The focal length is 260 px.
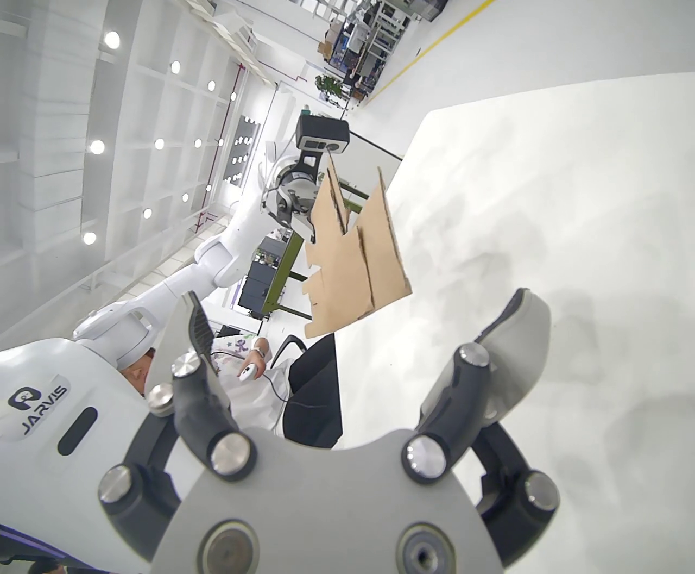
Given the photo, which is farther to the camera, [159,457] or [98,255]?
[98,255]

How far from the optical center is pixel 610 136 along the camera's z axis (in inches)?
7.96

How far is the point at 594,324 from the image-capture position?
173 mm

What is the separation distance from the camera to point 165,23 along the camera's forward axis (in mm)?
3531

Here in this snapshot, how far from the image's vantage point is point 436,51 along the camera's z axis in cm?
232.6

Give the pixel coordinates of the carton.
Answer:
[353,261]

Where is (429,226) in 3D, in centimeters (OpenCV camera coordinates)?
(14.5, -7.0, 43.6)

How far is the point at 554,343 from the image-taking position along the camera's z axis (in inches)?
7.71

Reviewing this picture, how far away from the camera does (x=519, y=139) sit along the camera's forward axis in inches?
11.99

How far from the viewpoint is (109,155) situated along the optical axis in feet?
12.29

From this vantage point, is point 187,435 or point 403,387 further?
point 403,387

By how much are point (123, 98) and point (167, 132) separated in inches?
41.15

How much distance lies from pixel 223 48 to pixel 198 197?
3.12 m

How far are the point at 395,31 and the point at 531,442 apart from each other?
4935mm

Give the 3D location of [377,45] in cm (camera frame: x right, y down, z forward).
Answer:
(50.7, -327.8, 371.0)

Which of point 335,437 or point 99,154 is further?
point 99,154

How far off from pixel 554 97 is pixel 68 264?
5737mm

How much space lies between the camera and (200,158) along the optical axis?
570.1 centimetres

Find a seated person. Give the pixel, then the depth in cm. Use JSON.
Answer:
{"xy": [260, 375], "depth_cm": 97.6}
